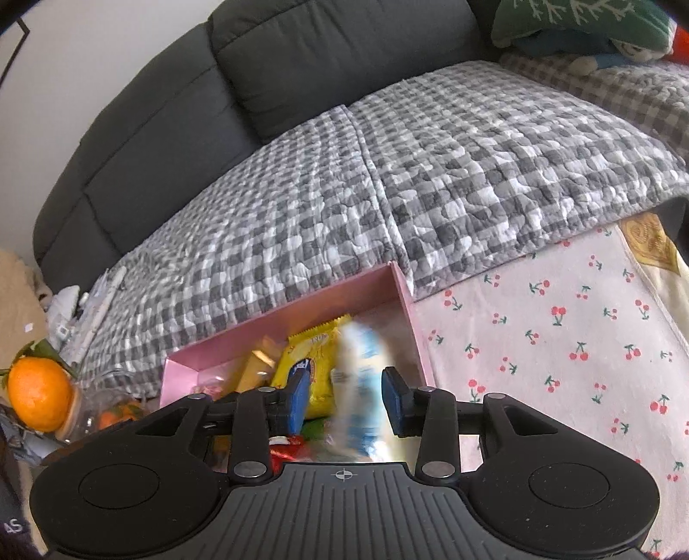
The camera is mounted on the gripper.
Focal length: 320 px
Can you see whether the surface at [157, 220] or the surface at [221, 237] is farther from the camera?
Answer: the surface at [157, 220]
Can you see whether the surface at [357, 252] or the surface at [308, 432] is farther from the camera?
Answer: the surface at [357, 252]
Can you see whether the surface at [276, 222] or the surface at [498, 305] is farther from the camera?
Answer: the surface at [276, 222]
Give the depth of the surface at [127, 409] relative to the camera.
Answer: 34.2 cm
